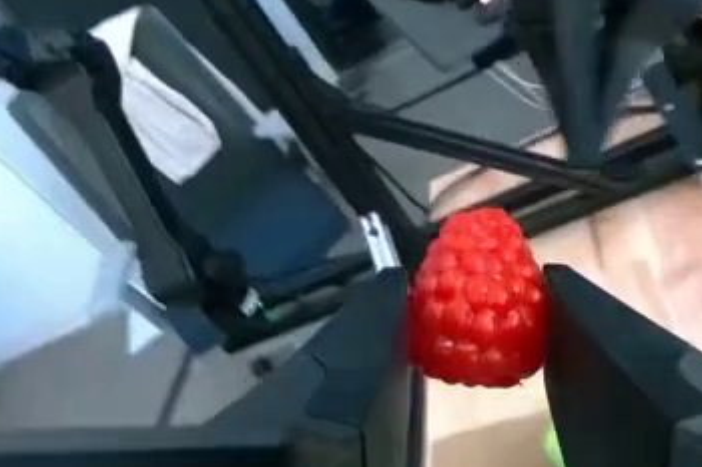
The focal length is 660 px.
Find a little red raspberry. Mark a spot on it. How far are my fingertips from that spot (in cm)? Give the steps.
Where the fingertips would meet: at (479, 295), depth ≈ 10.9 cm
Little red raspberry: at (476, 297), depth ≈ 9.7 cm
Forward = object depth - fingertip depth = 9.7 - 10.9 = -1.2 cm
Right of the fingertips ≈ -0.2 cm
Down from the fingertips ≈ -0.2 cm
Straight-line distance = √(forward² + right² + down²) = √((-1.2)² + (-0.2)² + (-0.2)²) = 1.2 cm
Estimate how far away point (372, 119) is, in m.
0.619
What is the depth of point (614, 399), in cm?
7.2
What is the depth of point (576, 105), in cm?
26.6
